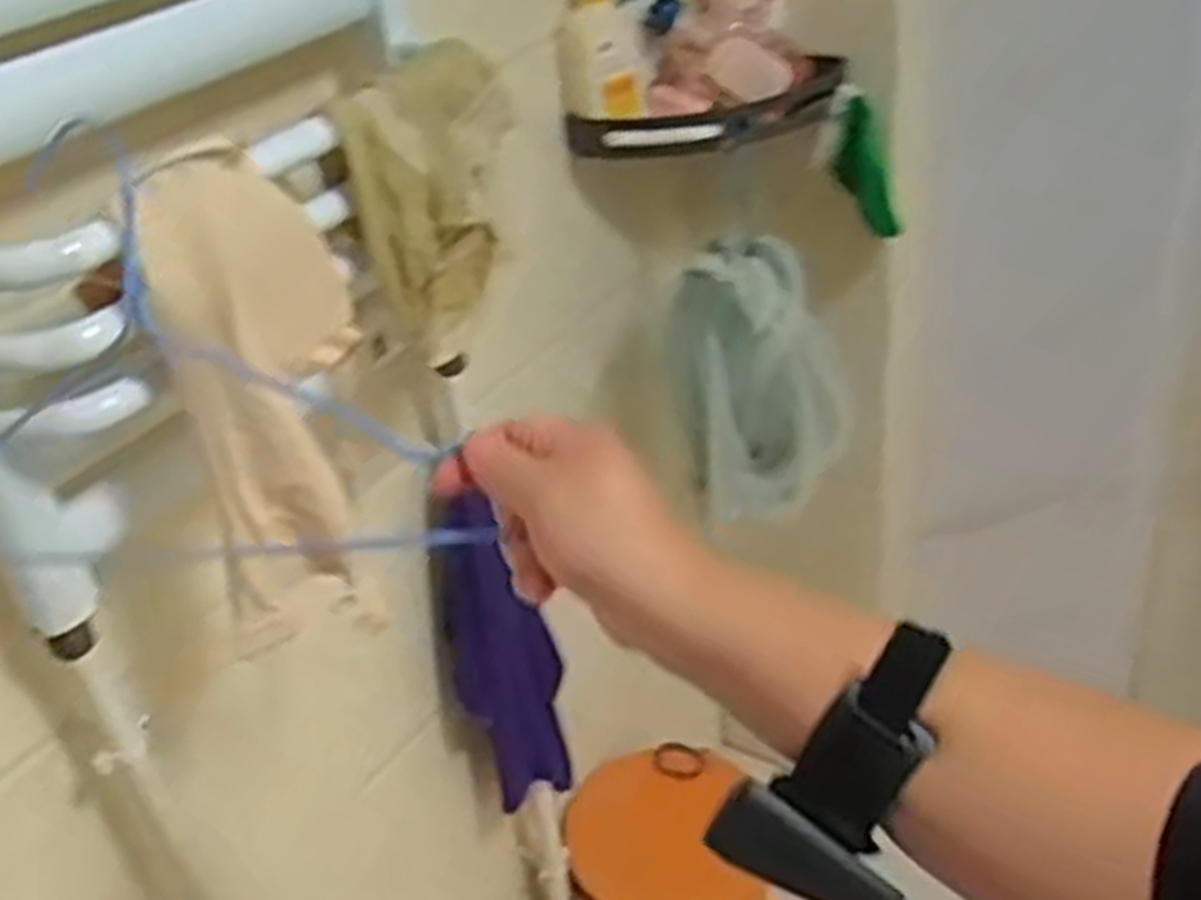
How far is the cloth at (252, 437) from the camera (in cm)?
72.7
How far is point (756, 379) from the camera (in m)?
1.231
